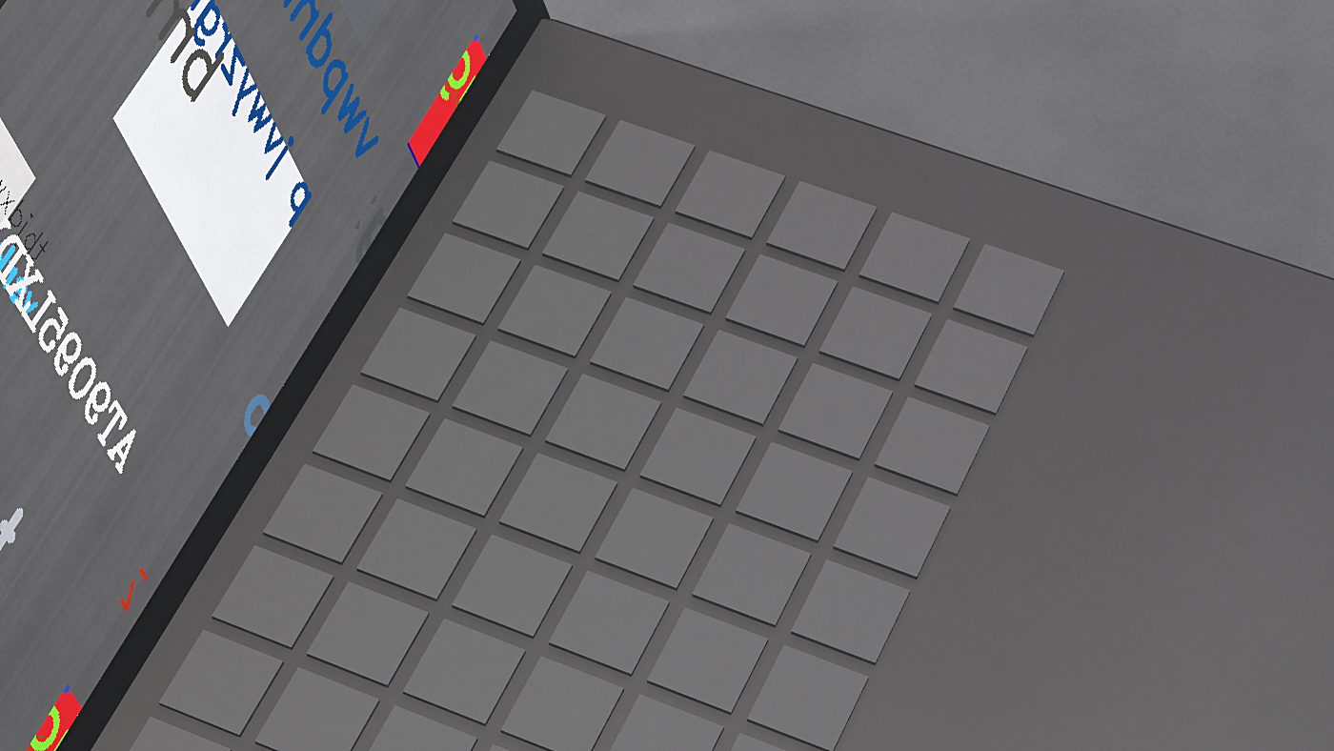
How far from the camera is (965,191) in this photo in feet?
2.153

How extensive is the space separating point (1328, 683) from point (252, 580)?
0.189m

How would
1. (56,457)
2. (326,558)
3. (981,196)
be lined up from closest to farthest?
(56,457) → (326,558) → (981,196)

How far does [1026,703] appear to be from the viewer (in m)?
0.593

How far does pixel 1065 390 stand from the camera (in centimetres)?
63.0

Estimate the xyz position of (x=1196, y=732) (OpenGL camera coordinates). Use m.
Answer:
(0.091, -0.061, -0.589)

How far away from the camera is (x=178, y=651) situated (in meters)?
0.604

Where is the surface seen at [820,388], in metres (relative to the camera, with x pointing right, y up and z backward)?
(0.028, -0.002, -0.630)

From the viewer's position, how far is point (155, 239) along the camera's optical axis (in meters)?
0.584

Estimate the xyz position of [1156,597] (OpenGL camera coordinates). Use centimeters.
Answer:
(8.6, -3.9, -60.4)

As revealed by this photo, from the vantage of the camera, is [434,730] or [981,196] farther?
[981,196]

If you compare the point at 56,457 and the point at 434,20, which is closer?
the point at 56,457

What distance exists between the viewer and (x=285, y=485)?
2.045ft

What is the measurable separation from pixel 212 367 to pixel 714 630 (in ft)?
0.327

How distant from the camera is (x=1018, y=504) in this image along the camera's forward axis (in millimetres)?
616

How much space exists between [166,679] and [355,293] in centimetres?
8.5

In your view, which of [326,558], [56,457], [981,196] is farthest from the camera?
[981,196]

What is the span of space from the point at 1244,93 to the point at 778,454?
0.434 ft

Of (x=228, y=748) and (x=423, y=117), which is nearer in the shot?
(x=228, y=748)

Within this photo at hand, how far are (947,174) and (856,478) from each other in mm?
72

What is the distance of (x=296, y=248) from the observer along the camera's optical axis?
2.039 feet

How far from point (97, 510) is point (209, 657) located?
0.121 feet

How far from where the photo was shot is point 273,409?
24.60 inches
